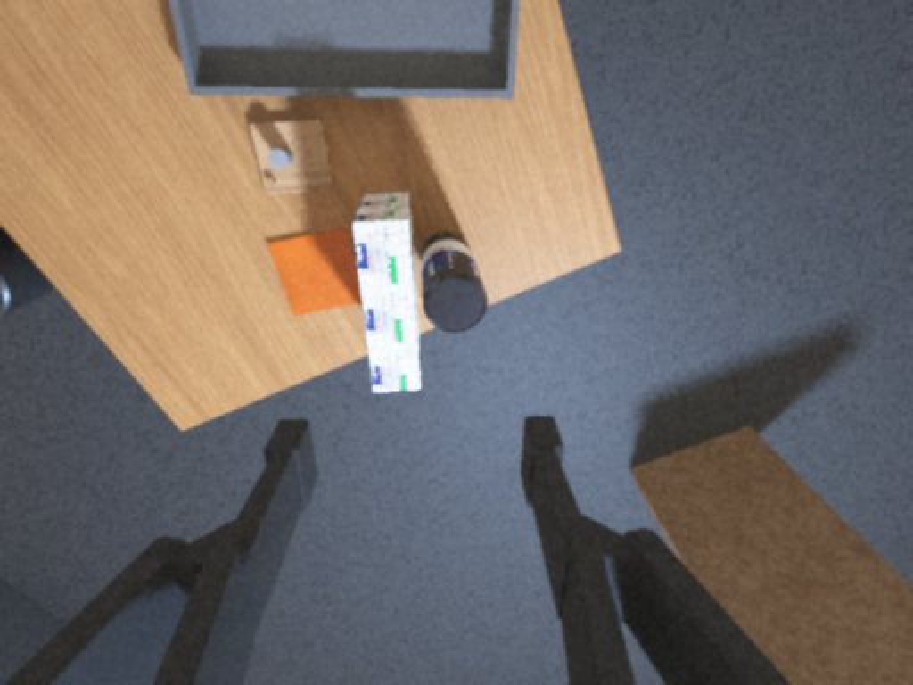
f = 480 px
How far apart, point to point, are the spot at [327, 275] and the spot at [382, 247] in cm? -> 15
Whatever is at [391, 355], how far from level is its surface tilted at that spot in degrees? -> 0
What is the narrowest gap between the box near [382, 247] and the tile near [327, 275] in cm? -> 1
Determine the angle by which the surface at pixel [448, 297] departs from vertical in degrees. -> 90
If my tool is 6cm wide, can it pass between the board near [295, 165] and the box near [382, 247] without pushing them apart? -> No.
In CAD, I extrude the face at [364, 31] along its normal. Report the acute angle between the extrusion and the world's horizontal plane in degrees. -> 90
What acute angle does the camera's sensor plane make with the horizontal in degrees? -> 28
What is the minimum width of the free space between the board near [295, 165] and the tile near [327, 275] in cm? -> 4
